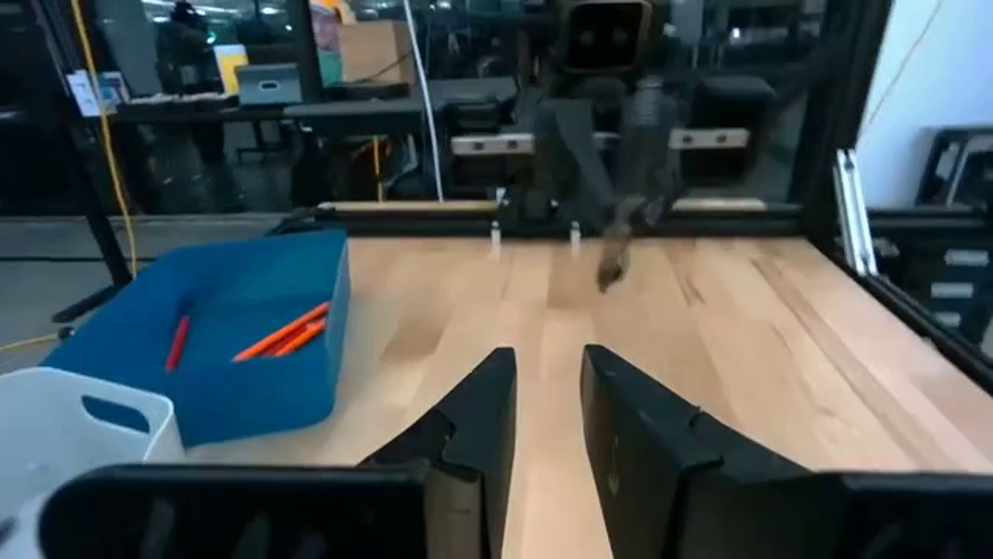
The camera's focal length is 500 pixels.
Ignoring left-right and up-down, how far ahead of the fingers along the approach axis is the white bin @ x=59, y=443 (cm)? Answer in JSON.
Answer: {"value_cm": 15.9}
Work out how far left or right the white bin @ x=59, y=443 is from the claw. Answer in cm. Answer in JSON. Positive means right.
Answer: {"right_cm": -28.5}
